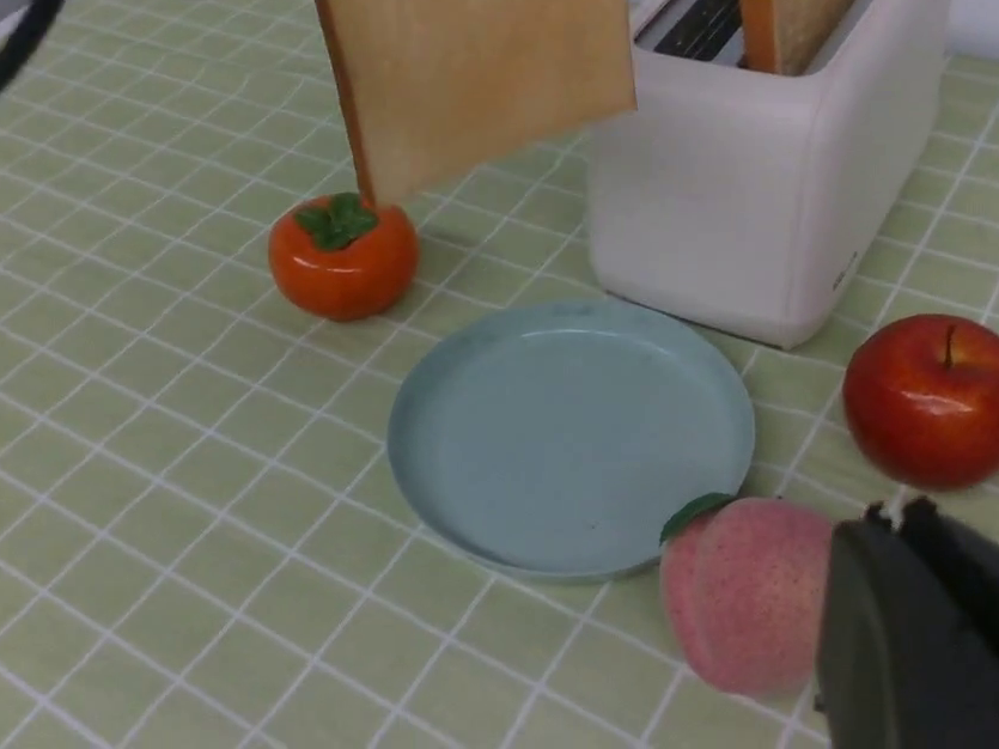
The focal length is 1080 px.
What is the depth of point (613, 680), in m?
0.47
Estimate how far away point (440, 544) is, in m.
0.53
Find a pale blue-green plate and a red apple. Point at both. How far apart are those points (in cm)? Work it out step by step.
Pale blue-green plate: pixel (573, 409), depth ≈ 57.8 cm
Red apple: pixel (934, 382), depth ≈ 47.5 cm
Offset in the image plane ≈ 14.9 cm
Depth offset = 57.8 - 47.5 = 10.3 cm
Distance = sqrt(offset in the image plane^2 + depth offset^2) = sqrt(14.9^2 + 10.3^2) = 18.1 cm
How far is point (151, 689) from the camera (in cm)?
49.5
